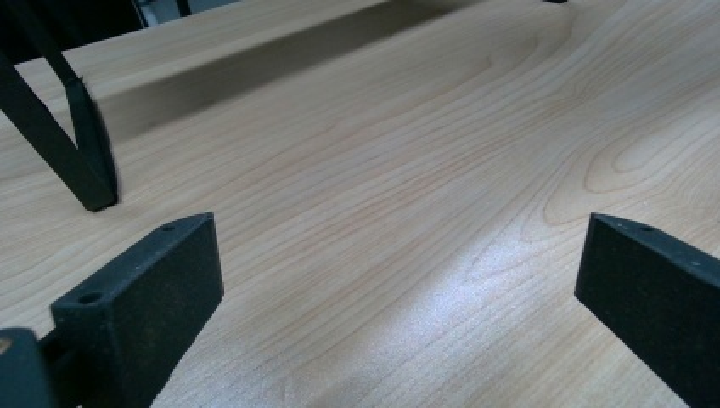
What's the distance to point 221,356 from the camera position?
0.094 metres
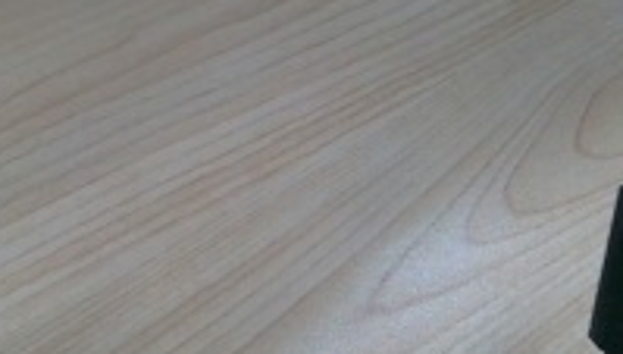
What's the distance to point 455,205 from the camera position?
0.128 metres
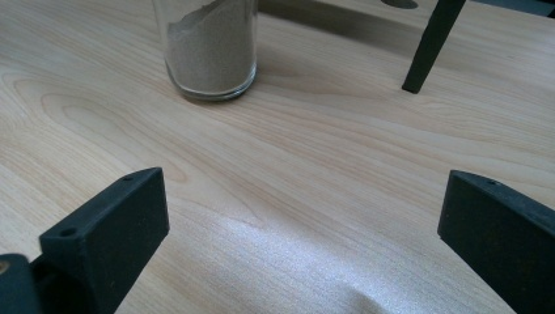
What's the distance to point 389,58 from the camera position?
0.232 metres
